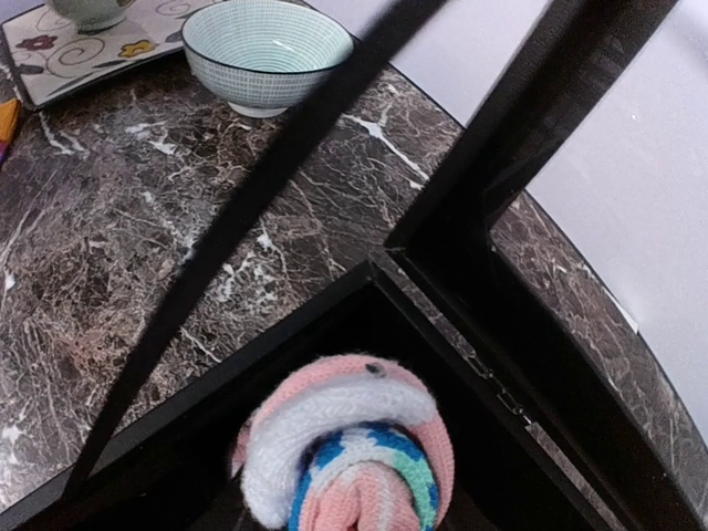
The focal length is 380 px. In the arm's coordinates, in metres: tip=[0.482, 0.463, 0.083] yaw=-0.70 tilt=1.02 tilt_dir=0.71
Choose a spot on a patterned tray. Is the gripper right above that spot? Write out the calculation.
Patterned tray: at (55, 61)
Spot straight below the gripper: (344, 458)
Gap right in the picture ≈ -0.234 m
Gap up in the picture ≈ 0.253 m
Picture right, in the arm's axes = (cos(yaw), sin(yaw)) = (cos(-0.70), sin(-0.70)) = (0.765, -0.644)
Picture up, in the arm's axes = (-sin(yaw), cos(yaw)) = (0.644, 0.765)
Move = gap right × picture right + gap up × picture up = -0.234 × (0.765, -0.644) + 0.253 × (0.644, 0.765) = (-0.016, 0.344) m
Target = tip + move = (0.482, 0.463) + (-0.016, 0.344) = (0.466, 0.807) m
Distance to move = √((-0.016)² + 0.344²) = 0.344 m
Lined up (within 0.02 m)? 0.344 ≥ 0.02, so no
